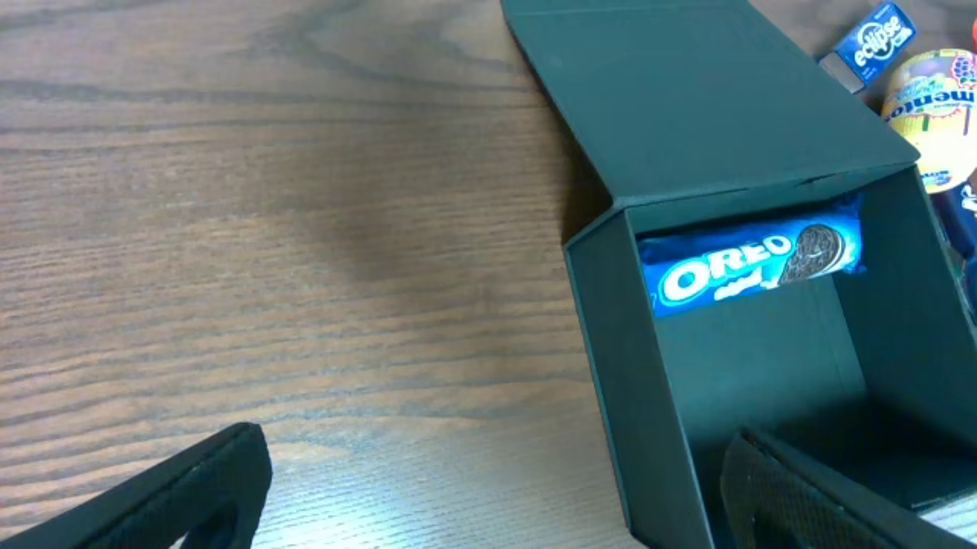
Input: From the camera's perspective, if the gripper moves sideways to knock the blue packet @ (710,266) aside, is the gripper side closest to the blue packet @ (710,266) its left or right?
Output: Right
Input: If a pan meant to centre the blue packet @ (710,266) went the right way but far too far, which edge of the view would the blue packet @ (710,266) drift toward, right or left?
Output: Left
